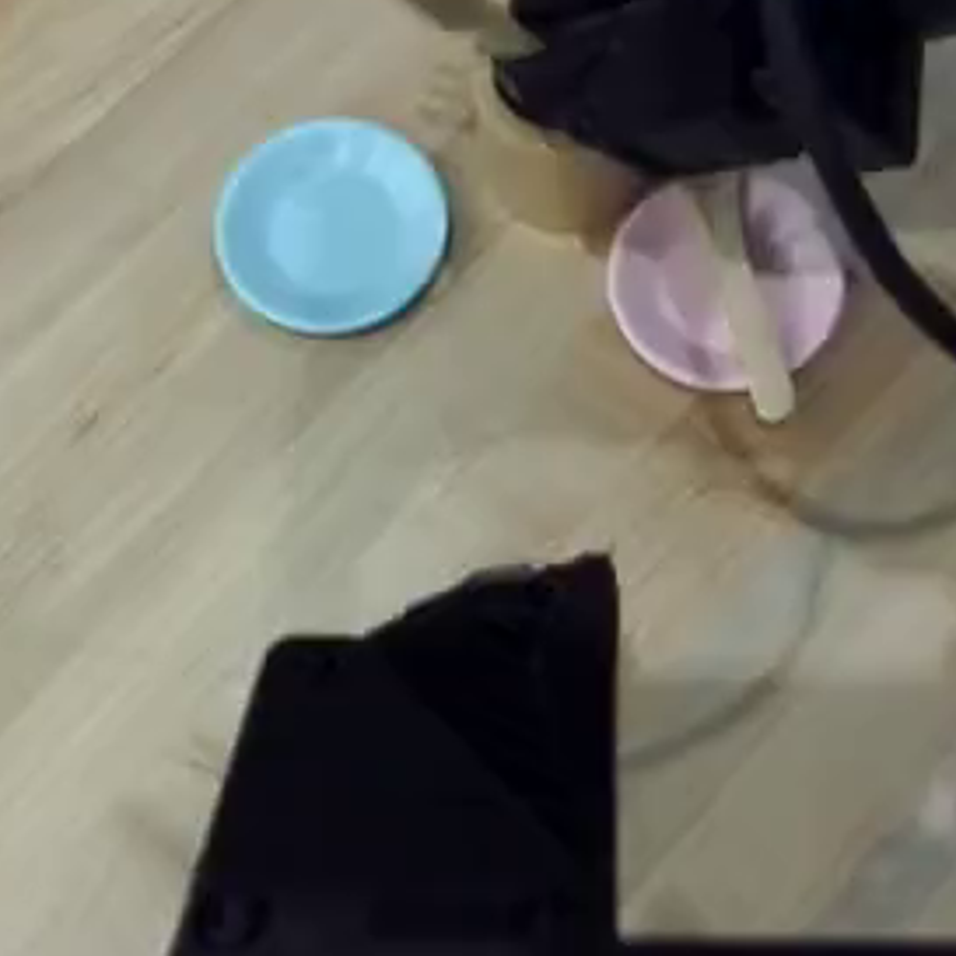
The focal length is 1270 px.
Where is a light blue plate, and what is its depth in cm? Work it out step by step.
Location: (330, 208)
Opposite edges: (215, 227), (446, 227)
Span in pixels = 446 − 215 = 231 px
Physical span ≈ 7.9 cm
Distance = focal length × physical span / span in pixels = 1270 × 7.9 / 231 = 43.4 cm
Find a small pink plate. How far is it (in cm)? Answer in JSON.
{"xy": [667, 302], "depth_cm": 43.5}
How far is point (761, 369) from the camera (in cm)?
41.4
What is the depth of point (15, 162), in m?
0.454
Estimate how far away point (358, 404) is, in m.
0.432
